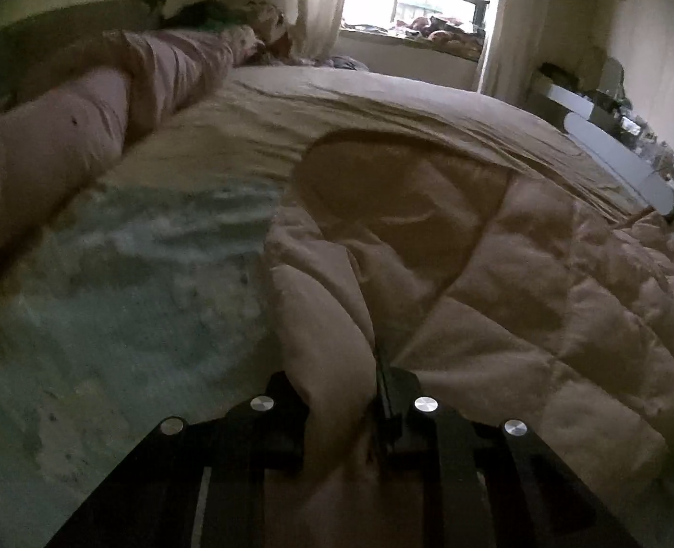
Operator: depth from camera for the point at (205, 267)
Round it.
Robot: 0.26 m
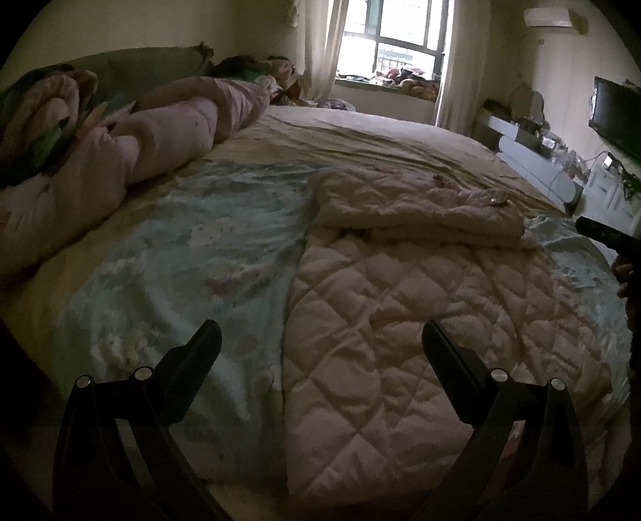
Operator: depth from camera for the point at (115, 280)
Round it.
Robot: 0.29 m
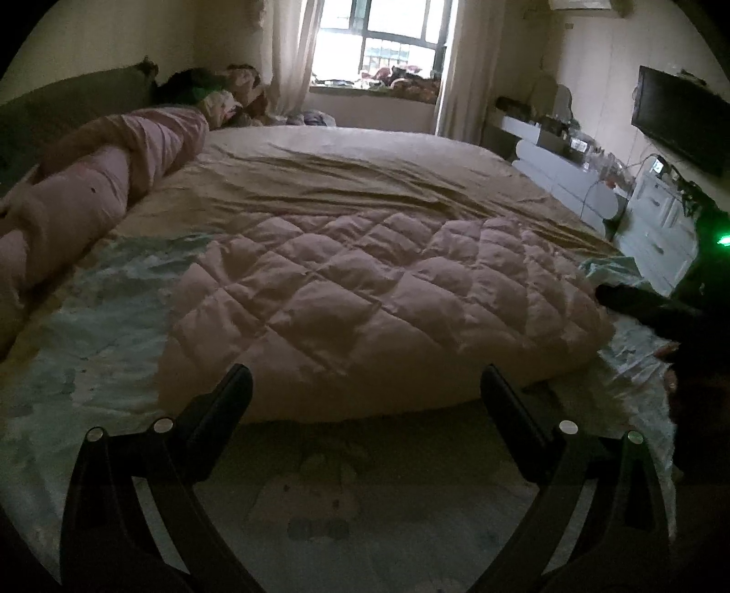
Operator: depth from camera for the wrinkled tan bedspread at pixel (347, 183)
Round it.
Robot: 0.69 m
